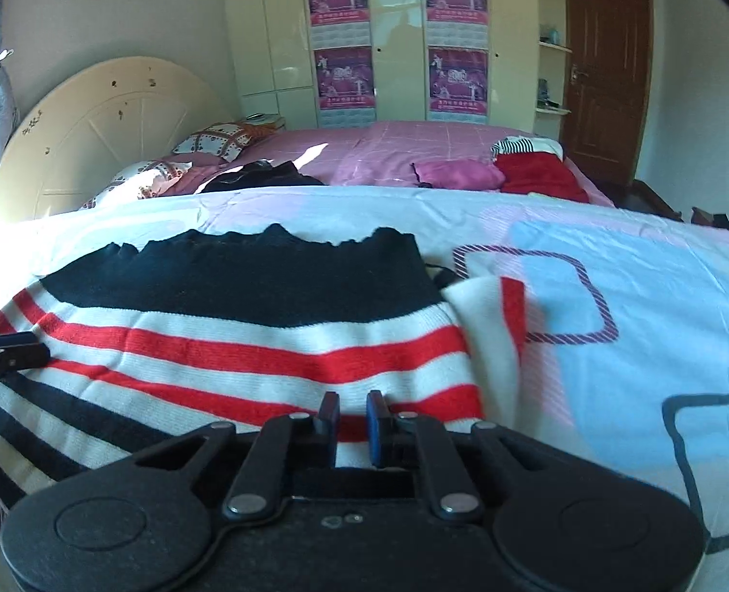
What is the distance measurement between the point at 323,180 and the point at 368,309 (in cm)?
105.6

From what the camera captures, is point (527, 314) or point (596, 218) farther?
point (596, 218)

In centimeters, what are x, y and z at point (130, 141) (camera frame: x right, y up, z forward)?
(-109.8, 75.6, 133.3)

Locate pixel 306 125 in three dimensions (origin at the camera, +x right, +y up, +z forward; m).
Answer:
(-0.410, 1.242, 2.386)

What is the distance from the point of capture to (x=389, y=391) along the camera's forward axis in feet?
0.518

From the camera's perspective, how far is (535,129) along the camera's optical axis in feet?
7.341

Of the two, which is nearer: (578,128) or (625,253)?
(625,253)

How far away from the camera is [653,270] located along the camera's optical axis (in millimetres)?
252

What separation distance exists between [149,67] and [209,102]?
22.62 inches

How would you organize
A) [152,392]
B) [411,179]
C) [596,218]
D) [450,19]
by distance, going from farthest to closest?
1. [450,19]
2. [411,179]
3. [596,218]
4. [152,392]

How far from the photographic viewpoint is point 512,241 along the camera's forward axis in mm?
293

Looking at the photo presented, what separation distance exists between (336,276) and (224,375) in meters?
0.099

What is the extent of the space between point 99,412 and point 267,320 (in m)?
0.114

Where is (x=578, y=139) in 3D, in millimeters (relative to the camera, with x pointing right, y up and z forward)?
(1778, 1330, 2414)

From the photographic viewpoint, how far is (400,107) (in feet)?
7.231

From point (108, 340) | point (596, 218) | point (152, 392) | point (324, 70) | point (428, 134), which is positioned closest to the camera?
point (152, 392)

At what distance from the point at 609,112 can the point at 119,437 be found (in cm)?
339.2

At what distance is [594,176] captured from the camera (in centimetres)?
256.1

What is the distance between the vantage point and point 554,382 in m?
0.181

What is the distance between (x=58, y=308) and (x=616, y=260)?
1.635 ft

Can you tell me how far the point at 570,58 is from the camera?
2007 mm

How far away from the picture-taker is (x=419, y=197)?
36.5 centimetres

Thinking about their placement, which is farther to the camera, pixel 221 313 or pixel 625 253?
pixel 625 253
